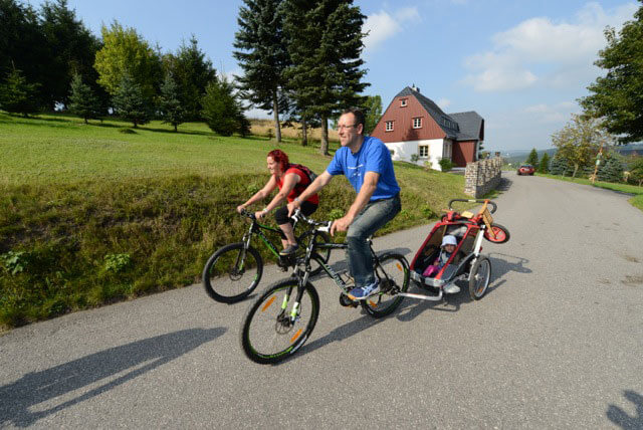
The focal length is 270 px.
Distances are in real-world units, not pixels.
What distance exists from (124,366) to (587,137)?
160 feet

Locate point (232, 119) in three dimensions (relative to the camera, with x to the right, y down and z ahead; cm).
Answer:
(-938, -1012, 2856)

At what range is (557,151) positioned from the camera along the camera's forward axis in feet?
128

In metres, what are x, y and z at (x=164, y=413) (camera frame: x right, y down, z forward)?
(-1.31, 1.65, 2.25)

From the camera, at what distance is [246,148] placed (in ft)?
64.2

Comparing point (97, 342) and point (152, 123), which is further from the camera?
point (152, 123)

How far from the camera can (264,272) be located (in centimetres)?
506

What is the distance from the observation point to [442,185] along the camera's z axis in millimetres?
16688

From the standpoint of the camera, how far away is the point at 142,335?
3.25m

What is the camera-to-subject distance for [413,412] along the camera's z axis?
2.27m

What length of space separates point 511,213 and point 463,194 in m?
4.51

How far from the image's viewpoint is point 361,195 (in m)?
2.91

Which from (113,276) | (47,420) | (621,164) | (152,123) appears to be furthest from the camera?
(621,164)

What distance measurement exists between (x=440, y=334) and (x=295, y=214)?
2288 millimetres

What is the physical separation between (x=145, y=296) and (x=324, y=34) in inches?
764

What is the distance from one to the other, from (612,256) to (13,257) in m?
11.0

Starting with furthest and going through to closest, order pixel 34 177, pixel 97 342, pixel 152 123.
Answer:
pixel 152 123, pixel 34 177, pixel 97 342

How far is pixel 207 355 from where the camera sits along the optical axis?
115 inches

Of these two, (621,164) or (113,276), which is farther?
(621,164)

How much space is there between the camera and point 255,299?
8.39 feet

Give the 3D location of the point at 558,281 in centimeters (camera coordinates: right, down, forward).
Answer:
(412, 116, 472)

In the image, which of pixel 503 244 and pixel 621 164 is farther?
pixel 621 164

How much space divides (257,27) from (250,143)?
34.1 ft
